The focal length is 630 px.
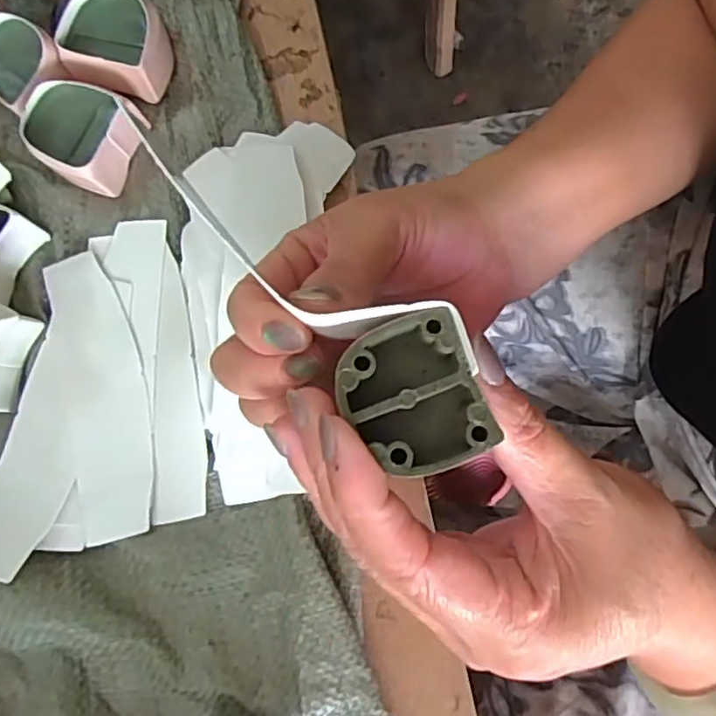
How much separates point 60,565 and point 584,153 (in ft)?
0.967

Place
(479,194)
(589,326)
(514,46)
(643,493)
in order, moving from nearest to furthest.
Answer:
(643,493) < (479,194) < (589,326) < (514,46)

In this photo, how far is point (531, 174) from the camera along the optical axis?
0.262 meters

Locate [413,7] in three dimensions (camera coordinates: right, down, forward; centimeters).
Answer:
(10.6, -67.3, 116.2)

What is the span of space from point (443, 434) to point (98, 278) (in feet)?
0.684

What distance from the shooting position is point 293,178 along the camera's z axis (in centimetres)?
30.0

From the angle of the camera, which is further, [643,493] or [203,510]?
[203,510]

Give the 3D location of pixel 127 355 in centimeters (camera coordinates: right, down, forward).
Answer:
(-10.8, -0.2, 30.9)

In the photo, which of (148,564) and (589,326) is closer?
(148,564)

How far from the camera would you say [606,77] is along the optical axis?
29.4 centimetres

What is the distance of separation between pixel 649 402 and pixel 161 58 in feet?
1.165

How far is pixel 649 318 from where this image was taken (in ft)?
1.329

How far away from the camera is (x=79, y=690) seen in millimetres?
285

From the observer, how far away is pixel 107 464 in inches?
11.89

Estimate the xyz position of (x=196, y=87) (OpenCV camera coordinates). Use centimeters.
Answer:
(-8.3, -14.1, 32.7)

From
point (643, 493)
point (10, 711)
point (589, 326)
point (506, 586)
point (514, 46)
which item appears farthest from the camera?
point (514, 46)

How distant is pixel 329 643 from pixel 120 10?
1.035 feet

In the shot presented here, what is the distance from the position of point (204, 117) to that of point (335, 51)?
0.874m

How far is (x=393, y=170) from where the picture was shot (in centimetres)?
42.2

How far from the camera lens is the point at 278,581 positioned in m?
0.281

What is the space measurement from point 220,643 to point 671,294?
1.028 ft

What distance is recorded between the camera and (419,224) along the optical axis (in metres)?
0.221
